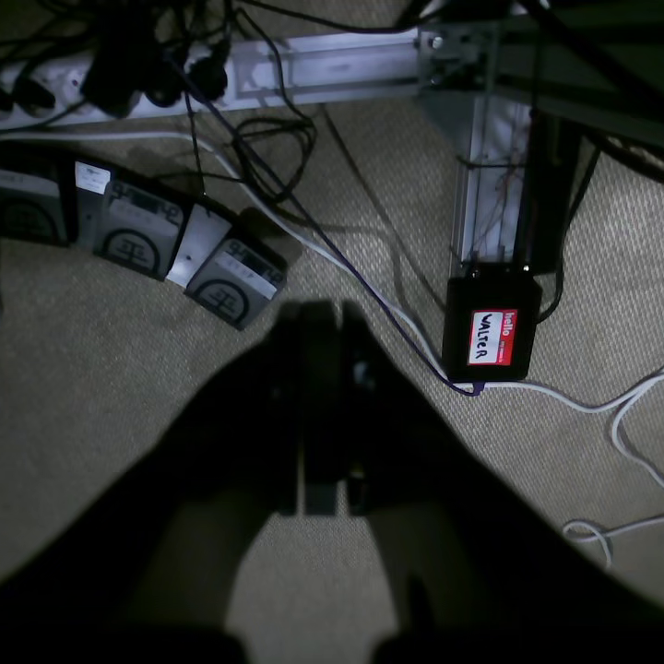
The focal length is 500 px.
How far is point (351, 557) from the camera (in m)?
0.865
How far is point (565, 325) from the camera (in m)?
0.702
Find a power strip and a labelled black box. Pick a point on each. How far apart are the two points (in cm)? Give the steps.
Power strip: at (17, 93), depth ≈ 46.6 cm
Labelled black box: at (491, 335), depth ≈ 57.5 cm
Difference in the image plane ≈ 53.2 cm
Depth difference = 57.5 - 46.6 = 10.9 cm
Total distance = sqrt(difference in the image plane^2 + depth difference^2) = sqrt(53.2^2 + 10.9^2) = 54.3 cm
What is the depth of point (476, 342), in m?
0.582
